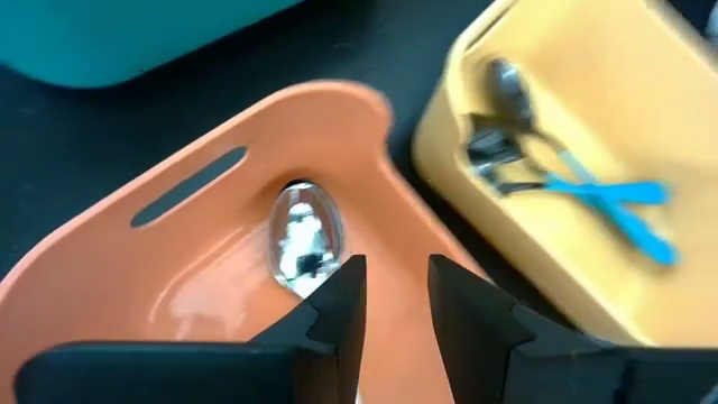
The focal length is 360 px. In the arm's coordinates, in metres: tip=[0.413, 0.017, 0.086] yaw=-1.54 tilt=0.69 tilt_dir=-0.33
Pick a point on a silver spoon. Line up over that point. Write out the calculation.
Silver spoon: pixel (303, 238)
Spot straight below the gripper: (334, 288)
Error right in the image ~ -0.020 m
Error up in the image ~ 0.021 m
Image right, in the arm's axes = (cos(yaw), sin(yaw)) = (cos(-1.54), sin(-1.54)) = (0.031, -1.000)
Image up, in the arm's axes = (-sin(yaw), cos(yaw)) = (1.000, 0.031)
Move = error right * image right + error up * image up = -0.020 * (0.031, -1.000) + 0.021 * (1.000, 0.031) = (0.020, 0.021) m
New position = tip + move = (0.413, 0.017) + (0.020, 0.021) = (0.433, 0.038) m
Distance to move = sqrt(0.020**2 + 0.021**2) = 0.029 m
Lined up before moving (within 0.02 m)? 0.029 >= 0.02, so no
